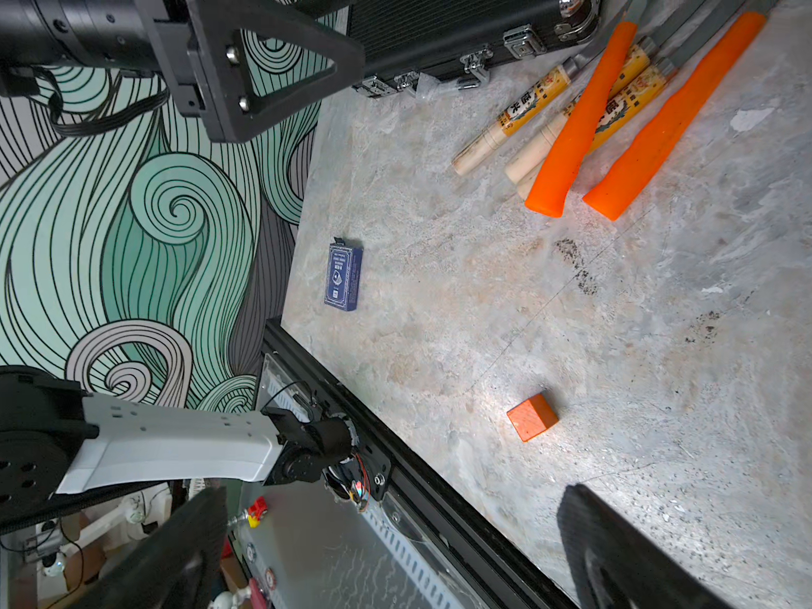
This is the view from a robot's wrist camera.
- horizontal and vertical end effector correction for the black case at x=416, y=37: 28 mm right and 162 mm up.
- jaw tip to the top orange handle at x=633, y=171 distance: 304 mm.
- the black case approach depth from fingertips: 389 mm.
